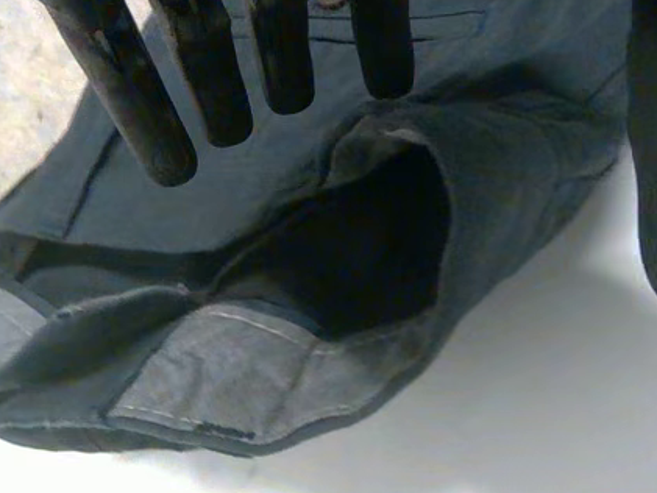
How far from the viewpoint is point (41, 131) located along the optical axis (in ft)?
2.422

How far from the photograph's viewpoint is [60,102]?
738mm

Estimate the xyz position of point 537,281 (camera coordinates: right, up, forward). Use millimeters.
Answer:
(120, -20, 342)

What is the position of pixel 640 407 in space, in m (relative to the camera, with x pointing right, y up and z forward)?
(0.148, -0.077, 0.275)

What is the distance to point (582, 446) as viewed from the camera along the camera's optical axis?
280 mm

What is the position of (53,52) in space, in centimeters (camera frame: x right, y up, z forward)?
(-30.6, 21.7, 72.1)

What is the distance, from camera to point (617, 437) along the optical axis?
10.79 inches

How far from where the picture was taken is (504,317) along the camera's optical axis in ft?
1.119

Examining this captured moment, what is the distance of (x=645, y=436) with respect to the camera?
0.268 meters

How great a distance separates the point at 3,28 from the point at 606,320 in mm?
684

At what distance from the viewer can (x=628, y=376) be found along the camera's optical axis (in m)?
0.286

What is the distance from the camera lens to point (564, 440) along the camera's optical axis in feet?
0.940

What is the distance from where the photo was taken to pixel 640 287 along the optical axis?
0.308m
